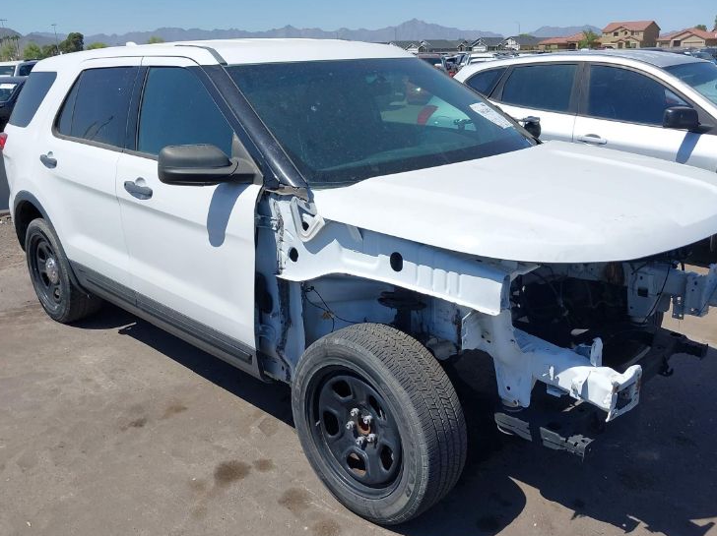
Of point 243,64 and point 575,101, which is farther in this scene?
point 575,101

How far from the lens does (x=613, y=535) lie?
119 inches

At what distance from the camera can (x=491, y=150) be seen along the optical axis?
12.3 feet

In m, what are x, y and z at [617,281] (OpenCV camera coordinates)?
(1.28, 0.07, 3.56)

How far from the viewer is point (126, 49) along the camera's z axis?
4.48 m

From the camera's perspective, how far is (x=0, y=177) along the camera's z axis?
29.7 feet

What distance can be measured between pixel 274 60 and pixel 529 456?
241cm

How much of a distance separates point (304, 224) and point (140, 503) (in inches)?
60.3

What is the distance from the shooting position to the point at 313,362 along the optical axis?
3.10 meters

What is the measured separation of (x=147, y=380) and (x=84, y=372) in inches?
19.1

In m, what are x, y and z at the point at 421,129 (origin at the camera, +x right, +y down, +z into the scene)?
(0.33, -0.73, 3.79)

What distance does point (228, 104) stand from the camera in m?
3.40

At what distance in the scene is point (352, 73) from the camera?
151 inches

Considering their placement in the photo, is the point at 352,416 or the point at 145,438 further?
the point at 145,438

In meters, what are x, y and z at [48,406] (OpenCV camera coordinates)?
(-1.85, 0.83, 4.29)

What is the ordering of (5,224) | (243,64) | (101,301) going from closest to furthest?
(243,64), (101,301), (5,224)

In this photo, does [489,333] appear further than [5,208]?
No

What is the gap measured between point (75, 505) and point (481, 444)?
199 centimetres

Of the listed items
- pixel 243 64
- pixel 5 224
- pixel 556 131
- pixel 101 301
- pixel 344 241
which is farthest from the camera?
pixel 5 224

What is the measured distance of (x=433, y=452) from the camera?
9.02 feet

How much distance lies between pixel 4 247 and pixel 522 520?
6798 millimetres

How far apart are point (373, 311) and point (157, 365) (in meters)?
2.08

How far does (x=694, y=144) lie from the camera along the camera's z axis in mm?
6048
